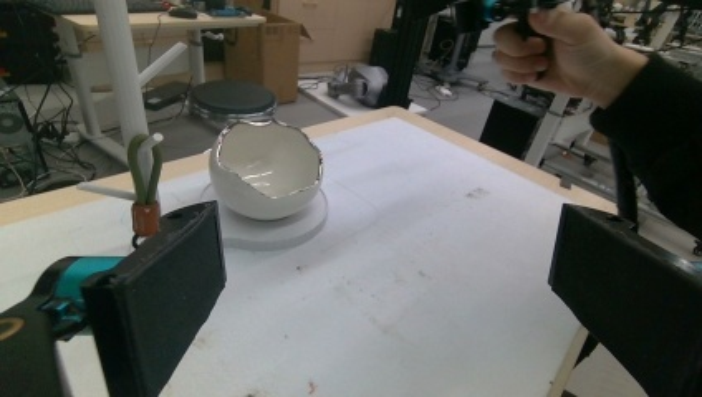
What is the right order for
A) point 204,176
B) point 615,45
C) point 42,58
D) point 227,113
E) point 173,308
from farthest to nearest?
point 42,58 > point 227,113 > point 204,176 > point 615,45 > point 173,308

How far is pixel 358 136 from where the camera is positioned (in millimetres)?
735

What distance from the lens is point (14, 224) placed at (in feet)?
1.32

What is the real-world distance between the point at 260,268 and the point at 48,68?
2.77 m

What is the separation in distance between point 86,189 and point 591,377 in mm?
502

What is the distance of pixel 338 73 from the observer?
112.66 inches

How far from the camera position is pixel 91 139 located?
63.98 inches

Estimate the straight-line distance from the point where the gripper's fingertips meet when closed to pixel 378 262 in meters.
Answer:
0.33

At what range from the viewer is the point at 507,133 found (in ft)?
7.39

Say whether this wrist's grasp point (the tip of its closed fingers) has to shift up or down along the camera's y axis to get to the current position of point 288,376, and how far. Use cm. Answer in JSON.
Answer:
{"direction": "down", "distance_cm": 14.5}

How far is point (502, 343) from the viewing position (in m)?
0.37

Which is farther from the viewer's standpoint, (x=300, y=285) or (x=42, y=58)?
(x=42, y=58)

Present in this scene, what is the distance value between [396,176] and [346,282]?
0.27 metres

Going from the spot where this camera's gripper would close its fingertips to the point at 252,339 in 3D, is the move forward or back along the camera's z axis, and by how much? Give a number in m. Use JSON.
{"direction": "forward", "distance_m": 0.215}

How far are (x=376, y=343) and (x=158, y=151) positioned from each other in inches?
10.56

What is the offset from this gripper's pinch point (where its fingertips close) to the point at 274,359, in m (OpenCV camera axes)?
(-0.078, 0.135, 0.202)

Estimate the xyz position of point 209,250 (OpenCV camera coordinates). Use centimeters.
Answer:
(-3.1, 1.2, 7.9)

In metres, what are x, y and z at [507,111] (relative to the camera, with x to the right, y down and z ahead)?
(0.972, -0.542, 2.229)

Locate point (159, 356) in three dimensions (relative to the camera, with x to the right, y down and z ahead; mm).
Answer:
(-33, 27, 61)

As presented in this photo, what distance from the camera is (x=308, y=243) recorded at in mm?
445

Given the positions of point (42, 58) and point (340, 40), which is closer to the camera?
point (42, 58)

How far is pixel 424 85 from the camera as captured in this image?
11.958ft

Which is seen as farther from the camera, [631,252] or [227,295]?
[227,295]

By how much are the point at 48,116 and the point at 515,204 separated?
7.236 feet

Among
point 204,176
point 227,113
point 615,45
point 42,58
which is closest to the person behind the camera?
point 615,45

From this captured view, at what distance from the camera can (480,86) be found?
369.0 centimetres

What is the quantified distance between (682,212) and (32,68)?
3.09 metres
